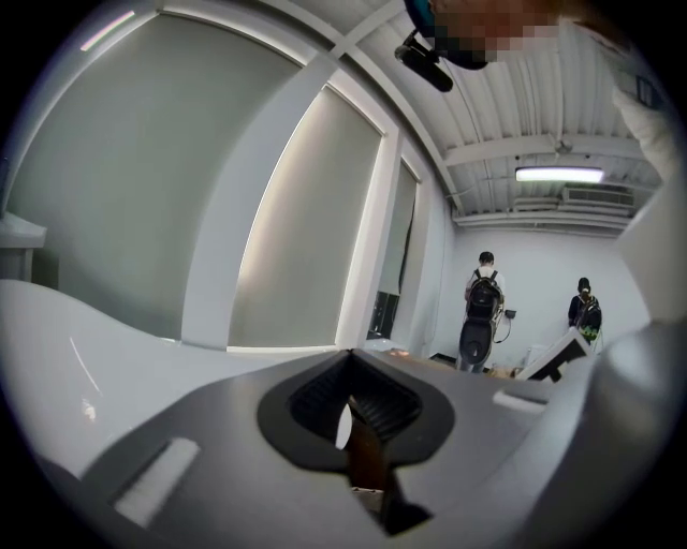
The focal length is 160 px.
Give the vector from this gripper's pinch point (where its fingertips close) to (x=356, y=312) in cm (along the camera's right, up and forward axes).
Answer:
(6.1, -24.1, 101.9)

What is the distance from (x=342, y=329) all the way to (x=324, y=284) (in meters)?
0.375

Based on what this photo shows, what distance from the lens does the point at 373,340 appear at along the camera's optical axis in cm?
158.5

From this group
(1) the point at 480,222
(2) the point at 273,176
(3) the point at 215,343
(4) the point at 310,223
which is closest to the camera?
(3) the point at 215,343

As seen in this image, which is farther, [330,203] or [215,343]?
[330,203]

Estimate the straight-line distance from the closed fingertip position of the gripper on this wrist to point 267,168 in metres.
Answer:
0.850

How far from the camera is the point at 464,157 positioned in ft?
4.599

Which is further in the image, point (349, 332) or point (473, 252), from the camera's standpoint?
point (473, 252)

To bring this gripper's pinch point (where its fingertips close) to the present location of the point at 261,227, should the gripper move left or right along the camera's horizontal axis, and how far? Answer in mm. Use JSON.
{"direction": "left", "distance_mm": 464}

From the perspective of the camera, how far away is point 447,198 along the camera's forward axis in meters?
2.287

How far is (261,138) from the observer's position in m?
0.594

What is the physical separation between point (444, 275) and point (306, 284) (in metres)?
2.207

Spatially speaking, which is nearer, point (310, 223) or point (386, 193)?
point (310, 223)

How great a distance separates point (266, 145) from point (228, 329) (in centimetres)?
87.4

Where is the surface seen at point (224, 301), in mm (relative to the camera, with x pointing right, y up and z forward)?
(-510, -128, 574)

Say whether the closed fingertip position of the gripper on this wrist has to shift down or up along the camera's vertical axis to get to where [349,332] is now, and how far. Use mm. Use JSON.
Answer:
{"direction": "down", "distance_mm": 394}

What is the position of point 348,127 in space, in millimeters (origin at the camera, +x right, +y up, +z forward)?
(8, 1205, 1082)

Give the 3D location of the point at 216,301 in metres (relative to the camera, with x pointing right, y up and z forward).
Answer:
(-0.536, -0.125, 0.550)

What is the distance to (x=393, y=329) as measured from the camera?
1744 millimetres

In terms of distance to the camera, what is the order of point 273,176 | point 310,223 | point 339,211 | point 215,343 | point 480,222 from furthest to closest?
point 480,222 → point 339,211 → point 310,223 → point 273,176 → point 215,343

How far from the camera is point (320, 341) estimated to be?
110.4 cm

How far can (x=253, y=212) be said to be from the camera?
0.633 metres

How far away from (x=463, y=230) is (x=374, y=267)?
100.39 inches

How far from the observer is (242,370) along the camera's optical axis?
50.2 centimetres

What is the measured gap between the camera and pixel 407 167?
1.703m

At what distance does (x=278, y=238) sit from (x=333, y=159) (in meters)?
0.713

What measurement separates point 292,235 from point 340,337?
2.625ft
